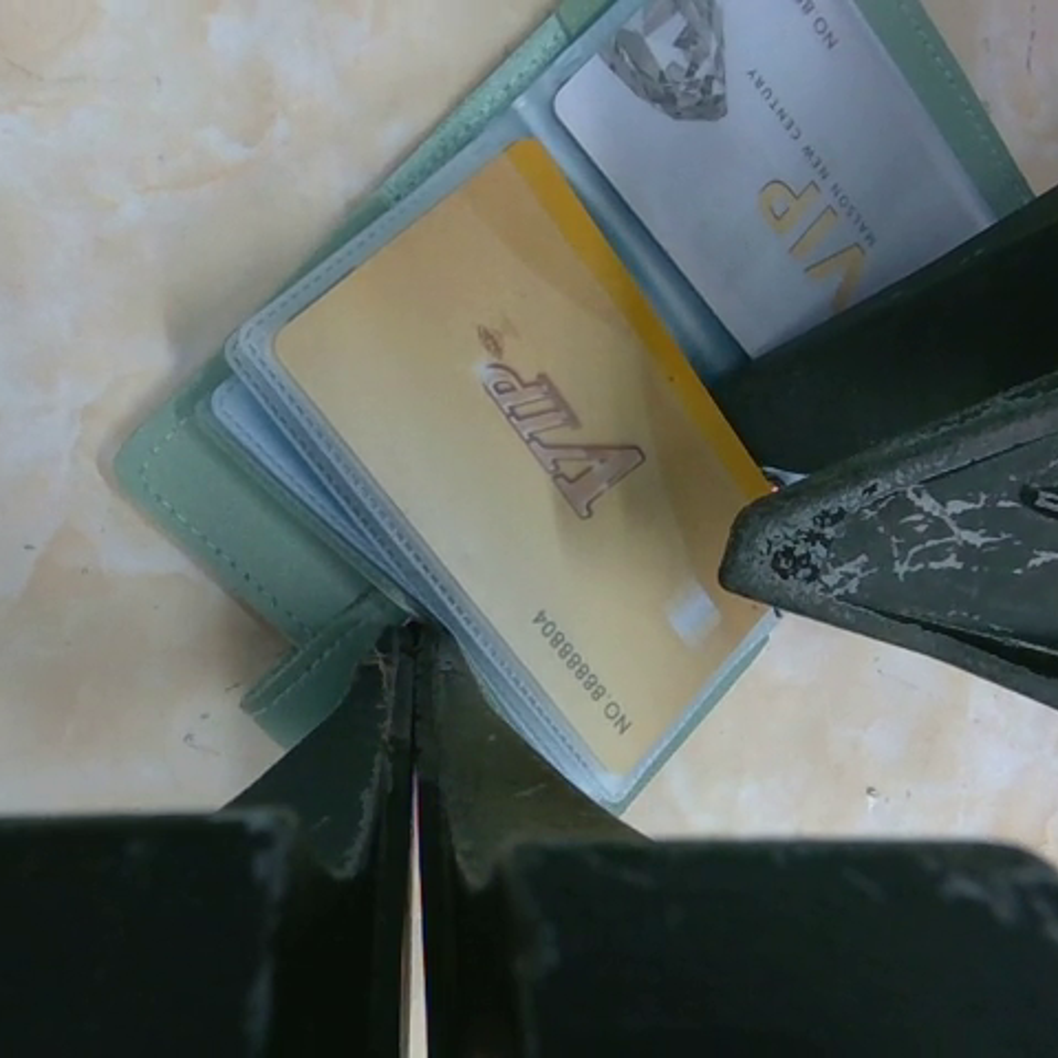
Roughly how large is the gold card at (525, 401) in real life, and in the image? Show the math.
Physical span ≈ 8.5 cm
Endpoints: (397, 238), (727, 657)
Apparent span = √((727 − 397)² + (657 − 238)²) = 533 px
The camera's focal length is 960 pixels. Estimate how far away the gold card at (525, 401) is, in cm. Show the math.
Distance = focal length × physical span ÷ apparent span = 960 × 8.5 ÷ 533 = 15.3 cm
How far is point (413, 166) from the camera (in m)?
0.150
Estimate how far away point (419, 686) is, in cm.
11.8
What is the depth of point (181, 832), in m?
0.033
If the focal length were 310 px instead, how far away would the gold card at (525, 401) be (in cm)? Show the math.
Distance = focal length × physical span ÷ apparent span = 310 × 8.5 ÷ 533 = 4.9 cm
